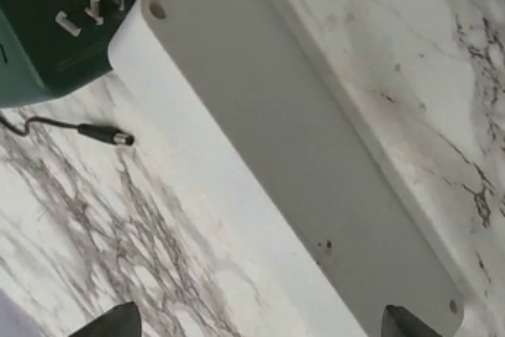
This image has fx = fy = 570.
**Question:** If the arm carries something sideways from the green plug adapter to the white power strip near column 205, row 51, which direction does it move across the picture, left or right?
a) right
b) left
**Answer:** a) right

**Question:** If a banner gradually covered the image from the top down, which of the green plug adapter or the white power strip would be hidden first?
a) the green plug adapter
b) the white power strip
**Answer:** a) the green plug adapter

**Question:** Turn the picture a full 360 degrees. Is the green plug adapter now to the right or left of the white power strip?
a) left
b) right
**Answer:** a) left

